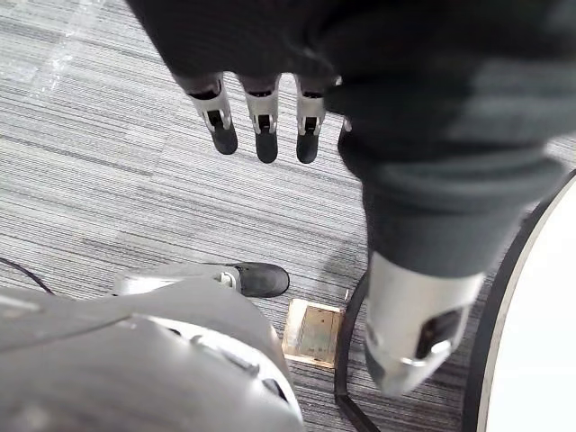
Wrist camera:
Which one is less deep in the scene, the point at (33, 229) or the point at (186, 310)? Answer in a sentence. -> That would be the point at (186, 310).
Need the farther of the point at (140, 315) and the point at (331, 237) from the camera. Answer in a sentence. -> That's the point at (331, 237).
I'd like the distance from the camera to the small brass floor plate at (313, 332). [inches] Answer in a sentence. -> I'd estimate 20.6 in.
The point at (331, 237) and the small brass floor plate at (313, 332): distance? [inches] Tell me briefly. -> Best guess: 7.5 in.
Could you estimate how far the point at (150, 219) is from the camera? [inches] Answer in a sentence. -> That's 21.4 in.
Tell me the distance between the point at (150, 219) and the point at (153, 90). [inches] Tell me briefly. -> About 11.5 in apart.
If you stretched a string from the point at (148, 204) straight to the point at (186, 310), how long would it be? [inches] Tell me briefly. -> About 19.7 in apart.
